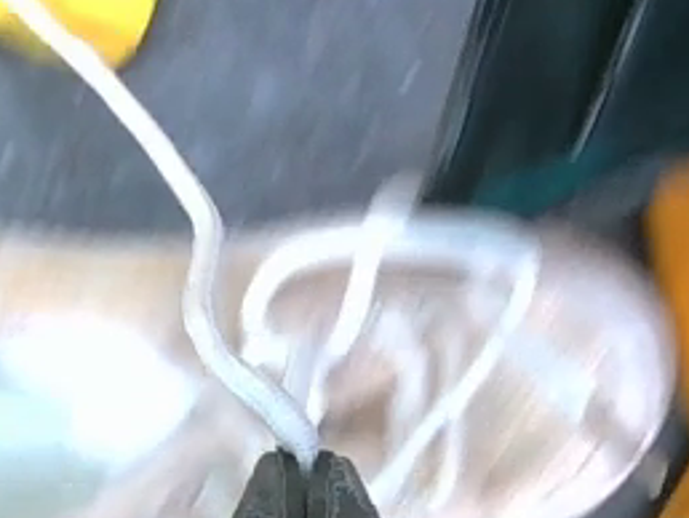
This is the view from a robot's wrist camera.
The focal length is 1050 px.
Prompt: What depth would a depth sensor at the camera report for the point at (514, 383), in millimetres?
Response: 269mm

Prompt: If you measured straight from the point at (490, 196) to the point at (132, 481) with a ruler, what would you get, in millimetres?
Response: 88mm

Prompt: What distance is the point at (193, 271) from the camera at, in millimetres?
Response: 221mm

